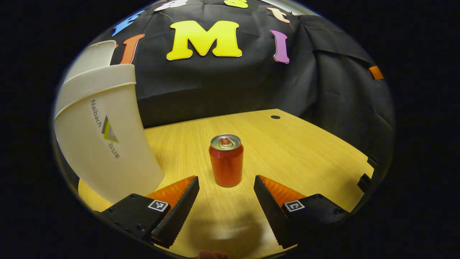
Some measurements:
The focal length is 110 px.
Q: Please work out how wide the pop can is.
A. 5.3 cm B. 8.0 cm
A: A.
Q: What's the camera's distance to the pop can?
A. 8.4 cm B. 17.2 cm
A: B.
